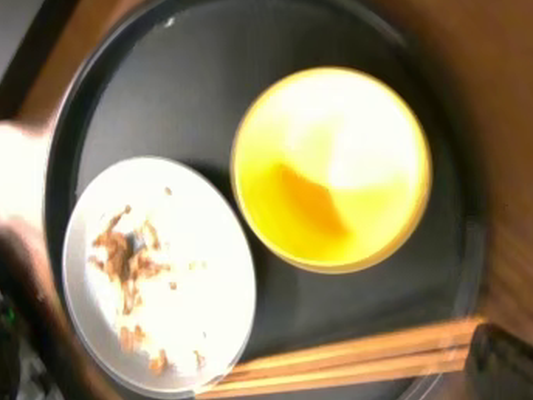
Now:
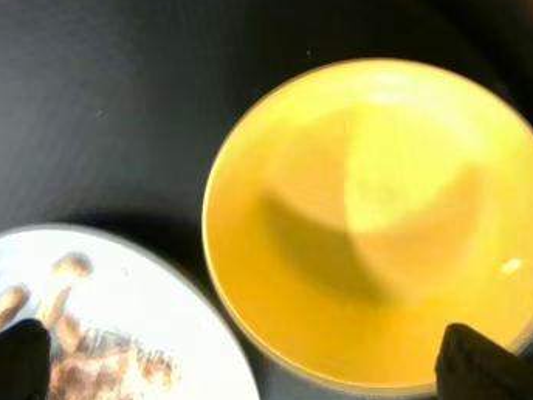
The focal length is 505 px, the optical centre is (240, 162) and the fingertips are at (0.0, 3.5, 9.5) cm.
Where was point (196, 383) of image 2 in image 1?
[219, 275]
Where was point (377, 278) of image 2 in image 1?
[340, 218]
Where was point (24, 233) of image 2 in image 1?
[136, 160]
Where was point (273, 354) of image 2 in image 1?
[271, 248]
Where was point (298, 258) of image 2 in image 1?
[296, 200]
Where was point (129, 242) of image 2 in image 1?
[193, 172]
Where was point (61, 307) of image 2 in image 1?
[148, 216]
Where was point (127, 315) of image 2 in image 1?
[186, 225]
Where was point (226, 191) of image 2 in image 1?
[253, 146]
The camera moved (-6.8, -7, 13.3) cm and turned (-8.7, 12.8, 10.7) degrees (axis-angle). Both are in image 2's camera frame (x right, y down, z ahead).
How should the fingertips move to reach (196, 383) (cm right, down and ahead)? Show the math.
In image 1: (219, 275)
Lens distortion: small
With the camera's turn undone = (219, 275) rotated by (8.7, -12.8, -10.7) degrees = (120, 211)
Shift in y = 211 - 383 = -172 px
Pixels from centre = 211 - 162 = 49 px
Depth = (focal length * move down - pixels from centre * move ahead) / shift = (505 * (-7) - 49 * 13.3) / (-172) = (-3535 - 651.7) / (-172) = -4186.7 / (-172) = 24.3 cm
Right of the camera = (x - centre x) * depth / focal length = (196 - 240) * 24.3 / 505 = -2.1 cm
Down from the camera = (y - centre y) * depth / focal length = (383 - 162) * 24.3 / 505 = 10.6 cm
Offset = (right, down, depth) - fingertips = (-2.1, 10.6, 24.3) - (0.0, 3.5, 9.5) = (-2.1, 7.1, 14.8) cm
Is that point where the fingertips would close? no
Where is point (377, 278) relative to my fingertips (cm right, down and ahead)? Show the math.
In image 1: (340, 218)
Lens distortion: small
With the camera's turn undone = (340, 218) rotated by (8.7, -12.8, -10.7) degrees = (228, 132)
Shift in x = 228 - 377 = -149 px
Pixels from centre = 228 - 240 = -12 px
Depth = (focal length * move right - pixels from centre * move ahead) / shift = (505 * (-6.8) - (-12) * 13.3) / (-149) = (-3434 - (-159.6)) / (-149) = -3274.4 / (-149) = 22.0 cm
Right of the camera = (x - centre x) * depth / focal length = (377 - 240) * 22.0 / 505 = 6.0 cm
Down from the camera = (y - centre y) * depth / focal length = (278 - 162) * 22.0 / 505 = 5.1 cm
Offset = (right, down, depth) - fingertips = (6.0, 5.1, 22.0) - (0.0, 3.5, 9.5) = (6.0, 1.6, 12.5) cm
Is that point where the fingertips would close? no
